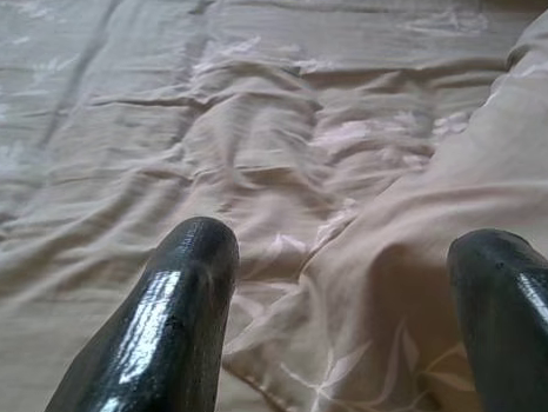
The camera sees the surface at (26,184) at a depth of 0.50 m.
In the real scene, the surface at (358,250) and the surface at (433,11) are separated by 0.59 m, point to point.
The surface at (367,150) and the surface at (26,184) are 0.36 m apart.
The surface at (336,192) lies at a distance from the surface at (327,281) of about 0.16 m.
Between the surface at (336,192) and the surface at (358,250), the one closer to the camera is the surface at (358,250).
